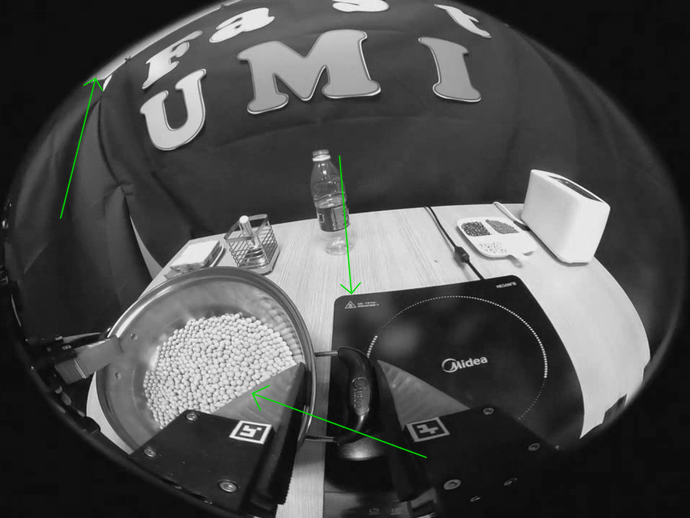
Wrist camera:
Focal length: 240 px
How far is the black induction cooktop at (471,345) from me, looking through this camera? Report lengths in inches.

Approximately 7.9 inches.

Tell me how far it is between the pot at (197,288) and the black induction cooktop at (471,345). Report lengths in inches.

Approximately 12.6 inches.

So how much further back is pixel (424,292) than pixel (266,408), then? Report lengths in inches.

Approximately 7.8 inches.

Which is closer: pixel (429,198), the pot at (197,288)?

The pot at (197,288).

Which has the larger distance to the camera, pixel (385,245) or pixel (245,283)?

Pixel (385,245).

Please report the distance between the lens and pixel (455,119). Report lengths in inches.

Approximately 19.6 inches.

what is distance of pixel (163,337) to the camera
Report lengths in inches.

Approximately 8.3 inches.

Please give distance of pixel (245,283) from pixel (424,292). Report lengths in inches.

Approximately 8.4 inches.

